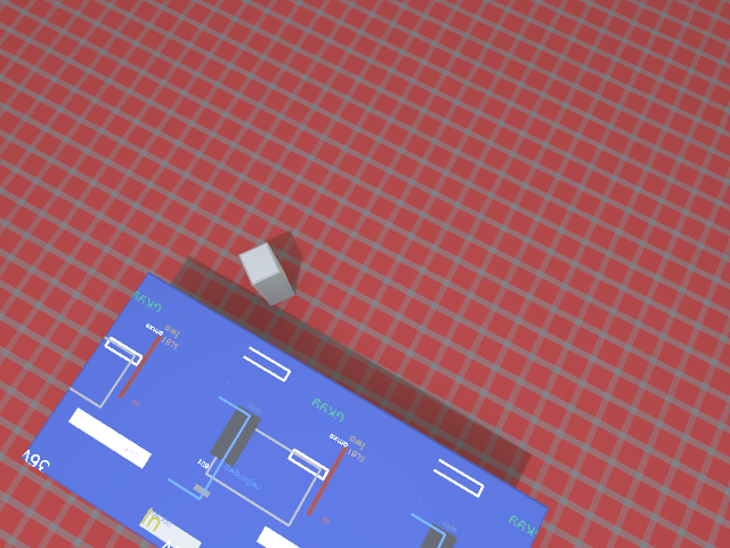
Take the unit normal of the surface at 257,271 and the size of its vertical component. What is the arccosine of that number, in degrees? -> about 0°
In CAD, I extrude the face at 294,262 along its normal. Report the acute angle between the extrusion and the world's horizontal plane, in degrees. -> about 90°
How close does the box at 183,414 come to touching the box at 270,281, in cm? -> about 1.7 cm
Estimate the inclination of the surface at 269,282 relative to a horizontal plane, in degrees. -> about 89°
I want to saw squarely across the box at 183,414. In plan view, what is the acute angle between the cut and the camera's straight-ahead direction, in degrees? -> about 30°
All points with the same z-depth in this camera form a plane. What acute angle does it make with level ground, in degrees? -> about 13°
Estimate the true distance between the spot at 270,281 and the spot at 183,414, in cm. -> about 6.6 cm
